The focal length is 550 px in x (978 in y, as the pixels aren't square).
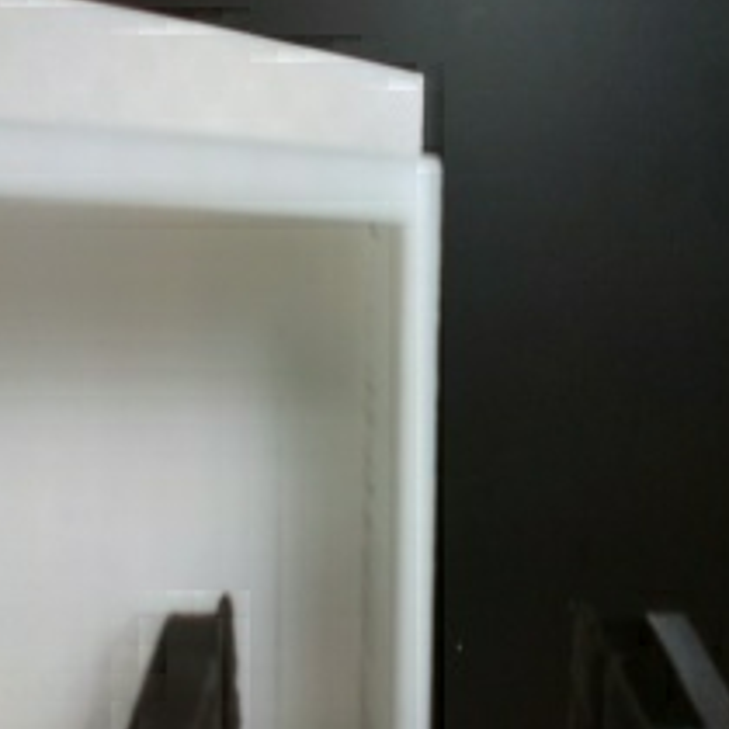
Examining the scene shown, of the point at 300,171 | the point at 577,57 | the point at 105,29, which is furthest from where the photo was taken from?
the point at 577,57

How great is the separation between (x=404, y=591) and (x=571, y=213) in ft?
0.507

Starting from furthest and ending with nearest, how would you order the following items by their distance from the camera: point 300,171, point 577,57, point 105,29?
point 577,57
point 105,29
point 300,171

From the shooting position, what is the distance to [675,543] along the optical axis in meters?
0.214

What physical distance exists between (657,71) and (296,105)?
136mm

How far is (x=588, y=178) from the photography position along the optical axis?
19.7 centimetres

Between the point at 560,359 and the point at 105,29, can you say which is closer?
the point at 105,29

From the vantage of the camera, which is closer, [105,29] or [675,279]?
[105,29]

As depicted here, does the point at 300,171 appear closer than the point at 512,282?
Yes

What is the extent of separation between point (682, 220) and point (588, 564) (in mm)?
80

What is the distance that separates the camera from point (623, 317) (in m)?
0.203

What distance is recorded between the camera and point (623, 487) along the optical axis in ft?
0.682

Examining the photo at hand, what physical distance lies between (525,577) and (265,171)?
17.1cm

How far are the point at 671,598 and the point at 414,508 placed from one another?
19.4 centimetres

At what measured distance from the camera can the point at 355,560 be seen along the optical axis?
86mm

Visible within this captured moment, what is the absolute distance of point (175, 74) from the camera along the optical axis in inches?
5.58

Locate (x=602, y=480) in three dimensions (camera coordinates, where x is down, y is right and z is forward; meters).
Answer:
(0.025, 0.089, 0.206)

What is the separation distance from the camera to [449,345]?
0.190 metres

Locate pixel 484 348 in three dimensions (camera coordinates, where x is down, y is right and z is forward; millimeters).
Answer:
(-3, 42, 193)

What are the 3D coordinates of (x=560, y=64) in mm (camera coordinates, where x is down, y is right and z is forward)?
(-59, 68, 192)

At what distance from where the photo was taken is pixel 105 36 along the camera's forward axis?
0.138 metres

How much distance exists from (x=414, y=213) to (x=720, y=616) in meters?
0.221

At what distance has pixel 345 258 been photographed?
0.082 metres
